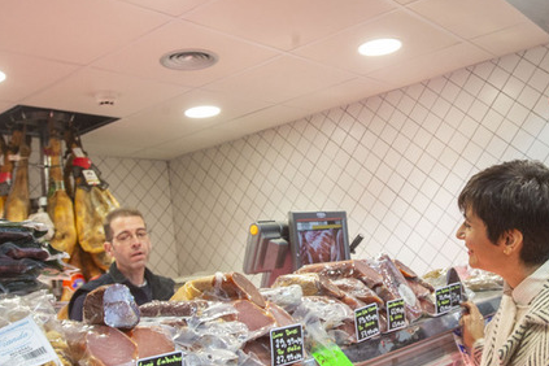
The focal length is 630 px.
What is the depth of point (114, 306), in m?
1.23
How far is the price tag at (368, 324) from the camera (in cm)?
167.9
